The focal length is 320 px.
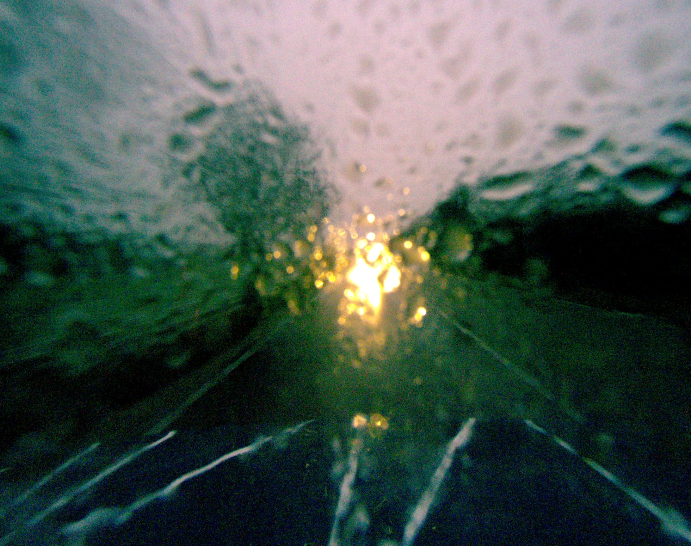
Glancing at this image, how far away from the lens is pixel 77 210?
779cm

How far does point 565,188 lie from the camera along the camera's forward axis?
17.3 metres

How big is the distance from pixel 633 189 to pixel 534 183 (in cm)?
523

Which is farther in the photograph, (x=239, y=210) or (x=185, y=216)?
(x=239, y=210)

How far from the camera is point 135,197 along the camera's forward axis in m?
8.20

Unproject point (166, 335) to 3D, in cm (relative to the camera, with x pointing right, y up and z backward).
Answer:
(-809, -279, -1537)

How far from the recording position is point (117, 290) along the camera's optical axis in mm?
42651

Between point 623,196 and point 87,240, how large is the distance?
22478mm

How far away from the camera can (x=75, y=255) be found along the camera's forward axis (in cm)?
716

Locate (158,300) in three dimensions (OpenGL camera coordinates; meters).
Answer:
(-17.26, -2.44, -31.26)

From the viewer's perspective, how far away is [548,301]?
387 inches

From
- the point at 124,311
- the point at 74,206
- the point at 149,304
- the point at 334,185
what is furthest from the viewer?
the point at 334,185

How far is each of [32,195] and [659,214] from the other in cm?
1821

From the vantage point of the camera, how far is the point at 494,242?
25922 millimetres

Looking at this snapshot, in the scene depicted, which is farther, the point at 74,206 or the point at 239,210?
the point at 239,210

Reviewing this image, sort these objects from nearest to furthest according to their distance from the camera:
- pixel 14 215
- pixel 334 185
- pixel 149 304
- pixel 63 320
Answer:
1. pixel 14 215
2. pixel 63 320
3. pixel 149 304
4. pixel 334 185

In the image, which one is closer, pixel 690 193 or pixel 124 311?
pixel 690 193

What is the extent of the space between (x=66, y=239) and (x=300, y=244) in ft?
108

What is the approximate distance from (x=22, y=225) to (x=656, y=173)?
2643 cm

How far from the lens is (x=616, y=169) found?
17.3m

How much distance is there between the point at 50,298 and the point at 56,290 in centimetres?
1119

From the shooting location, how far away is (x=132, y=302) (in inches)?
1189

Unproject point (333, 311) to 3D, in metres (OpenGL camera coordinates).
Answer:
(-0.31, -1.12, -9.70)
